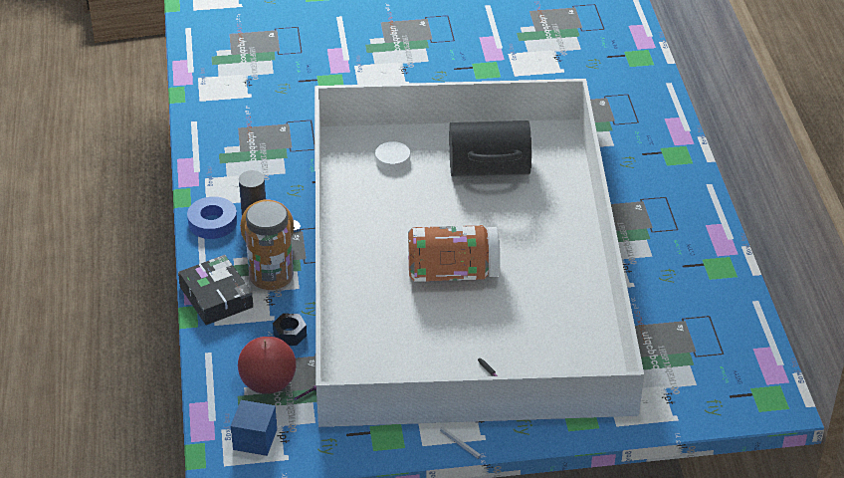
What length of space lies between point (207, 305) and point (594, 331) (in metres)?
0.508

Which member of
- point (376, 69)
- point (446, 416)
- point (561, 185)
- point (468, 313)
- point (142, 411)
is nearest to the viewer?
point (446, 416)

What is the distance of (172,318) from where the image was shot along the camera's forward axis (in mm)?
3181

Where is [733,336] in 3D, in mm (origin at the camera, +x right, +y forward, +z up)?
(407, 2277, -127)

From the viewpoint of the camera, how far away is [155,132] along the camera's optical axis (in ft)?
11.753

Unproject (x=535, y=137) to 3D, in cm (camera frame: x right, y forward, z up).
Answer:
(16.9, 257.7, 15.0)

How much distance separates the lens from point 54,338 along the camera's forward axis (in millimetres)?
3143

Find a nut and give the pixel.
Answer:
[290, 324]

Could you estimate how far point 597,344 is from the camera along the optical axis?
2.261 metres

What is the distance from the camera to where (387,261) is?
2.377 metres

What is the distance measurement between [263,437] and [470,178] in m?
0.584

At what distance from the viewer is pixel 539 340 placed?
7.434ft

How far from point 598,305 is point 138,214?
4.407 feet

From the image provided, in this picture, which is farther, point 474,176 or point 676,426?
point 474,176

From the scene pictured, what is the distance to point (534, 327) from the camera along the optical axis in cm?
228.4

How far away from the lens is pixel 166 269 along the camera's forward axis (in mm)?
3278

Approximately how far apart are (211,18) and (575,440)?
3.424ft

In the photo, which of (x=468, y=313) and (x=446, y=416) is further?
(x=468, y=313)

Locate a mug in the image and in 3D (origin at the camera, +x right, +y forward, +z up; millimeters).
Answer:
(490,148), at (96, 2458, 127)
